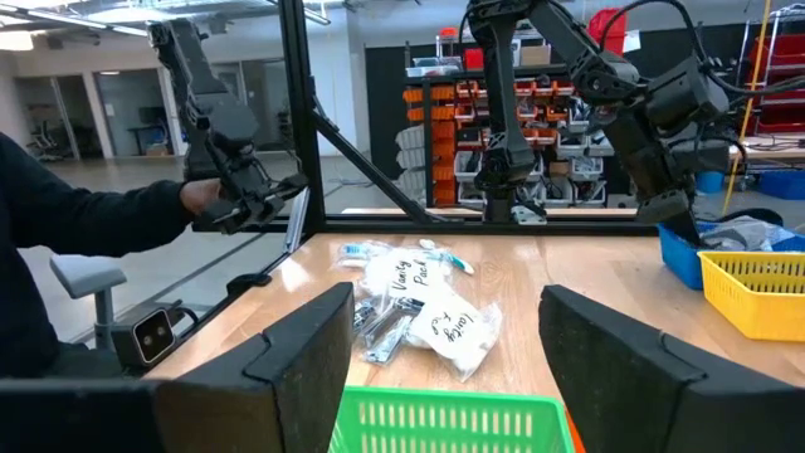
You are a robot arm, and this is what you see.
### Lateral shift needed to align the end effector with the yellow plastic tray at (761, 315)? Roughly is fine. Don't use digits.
Thirty-three centimetres right

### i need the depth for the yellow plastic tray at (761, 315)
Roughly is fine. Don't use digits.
Thirty-eight centimetres

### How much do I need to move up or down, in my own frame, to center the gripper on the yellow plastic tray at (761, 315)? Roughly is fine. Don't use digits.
Fifteen centimetres down

